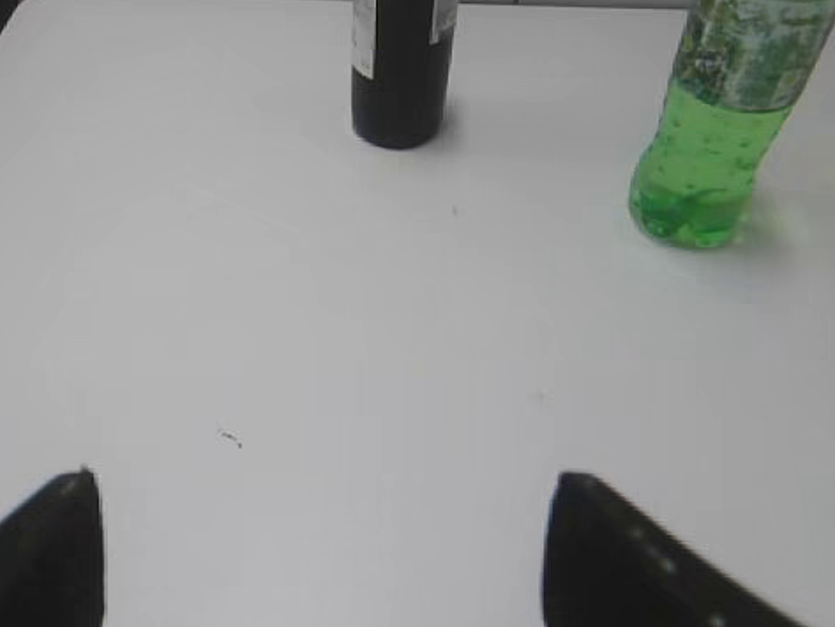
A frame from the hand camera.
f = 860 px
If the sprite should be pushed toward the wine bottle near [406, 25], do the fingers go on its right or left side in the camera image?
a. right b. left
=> a
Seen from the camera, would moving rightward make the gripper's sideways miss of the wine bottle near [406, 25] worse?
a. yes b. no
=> b
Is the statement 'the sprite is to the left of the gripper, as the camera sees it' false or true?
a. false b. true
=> a
